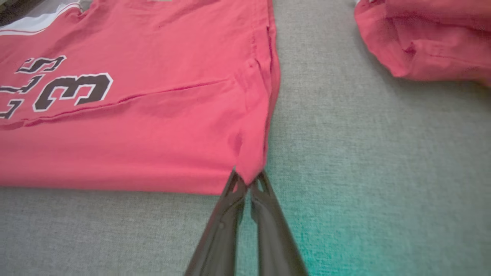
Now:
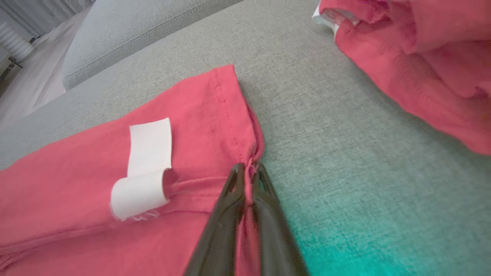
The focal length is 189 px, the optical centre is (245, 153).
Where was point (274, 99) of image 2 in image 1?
[296, 30]
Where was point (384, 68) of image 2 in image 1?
[369, 25]
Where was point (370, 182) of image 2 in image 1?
[330, 83]
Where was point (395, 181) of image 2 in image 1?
[344, 87]
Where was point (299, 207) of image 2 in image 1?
[282, 82]
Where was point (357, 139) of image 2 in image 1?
[335, 62]
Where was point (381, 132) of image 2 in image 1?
[351, 64]
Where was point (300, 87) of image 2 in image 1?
[316, 28]
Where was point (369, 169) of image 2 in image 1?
[333, 77]
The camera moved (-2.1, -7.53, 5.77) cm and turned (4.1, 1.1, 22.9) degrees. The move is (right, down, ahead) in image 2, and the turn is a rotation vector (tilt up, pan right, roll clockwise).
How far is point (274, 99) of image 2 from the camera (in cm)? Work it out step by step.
In image 1: (296, 30)
Lens distortion: small
Corrected for the turn = (296, 30) rotated by (-4.1, -1.1, -22.9) degrees = (243, 40)
Shift in y = 40 - 99 = -59 px
Pixels from centre = 40 - 153 = -113 px
Depth = (focal length · move down - pixels from centre · move ahead) / shift = (189 · (-7.53) - (-113) · 5.77) / (-59) = (-1423.17 - (-652.01)) / (-59) = -771.16 / (-59) = 13.1 cm
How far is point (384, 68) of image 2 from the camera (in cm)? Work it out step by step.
In image 1: (369, 25)
Lens distortion: small
Corrected for the turn = (369, 25) rotated by (-4.1, -1.1, -22.9) degrees = (305, 10)
Shift in x = 305 - 384 = -79 px
Pixels from centre = 305 - 245 = 60 px
Depth = (focal length · move right - pixels from centre · move ahead) / shift = (189 · (-2.1) - 60 · 5.77) / (-79) = (-396.9 - 346.2) / (-79) = -743.1 / (-79) = 9.4 cm
